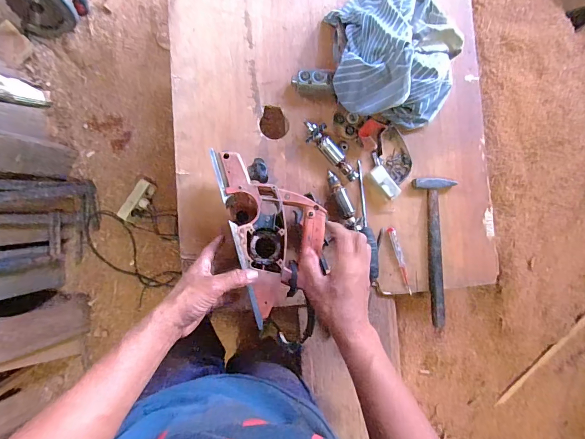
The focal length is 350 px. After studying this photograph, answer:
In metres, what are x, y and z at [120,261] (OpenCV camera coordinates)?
(-0.627, 0.152, 1.327)

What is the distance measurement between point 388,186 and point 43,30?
139.2 centimetres

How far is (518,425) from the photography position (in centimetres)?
87.3

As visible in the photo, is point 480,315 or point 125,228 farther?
point 125,228

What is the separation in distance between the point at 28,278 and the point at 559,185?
1.61 m

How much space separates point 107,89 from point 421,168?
1219 millimetres

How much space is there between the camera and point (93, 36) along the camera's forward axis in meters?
1.32

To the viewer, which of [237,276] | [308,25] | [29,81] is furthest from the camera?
[29,81]

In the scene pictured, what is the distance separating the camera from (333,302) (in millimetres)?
474

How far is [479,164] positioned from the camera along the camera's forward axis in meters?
0.71

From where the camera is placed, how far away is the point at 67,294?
4.382ft

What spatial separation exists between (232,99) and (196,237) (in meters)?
0.28

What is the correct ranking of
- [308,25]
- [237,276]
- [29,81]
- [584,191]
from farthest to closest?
[29,81], [584,191], [308,25], [237,276]

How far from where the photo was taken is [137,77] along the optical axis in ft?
4.42

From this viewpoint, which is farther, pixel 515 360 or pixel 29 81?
pixel 29 81

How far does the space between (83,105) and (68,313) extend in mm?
753

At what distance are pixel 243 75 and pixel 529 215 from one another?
72.0 cm

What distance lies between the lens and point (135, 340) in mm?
421

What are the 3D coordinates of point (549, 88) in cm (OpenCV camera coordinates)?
(59.0, -30.1, 75.8)

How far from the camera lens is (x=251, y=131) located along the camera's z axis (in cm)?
67.6

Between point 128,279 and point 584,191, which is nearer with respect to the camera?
point 584,191

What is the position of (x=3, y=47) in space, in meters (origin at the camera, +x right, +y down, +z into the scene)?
(-1.027, -0.617, 1.282)

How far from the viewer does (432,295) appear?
0.69 meters
